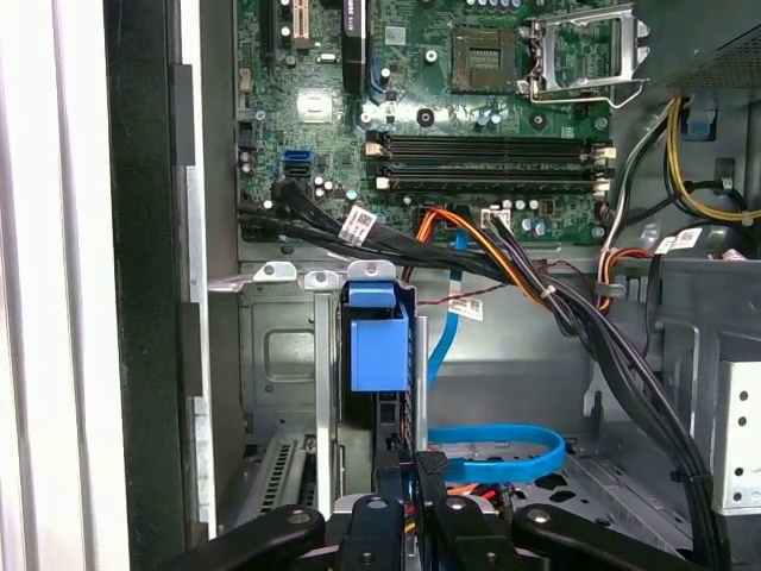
To grasp the blue bracket seen at (378,344), the gripper must open about 0.02 meters.
Taking its longest dimension, the blue bracket seen at (378,344) measures about 0.04 meters.
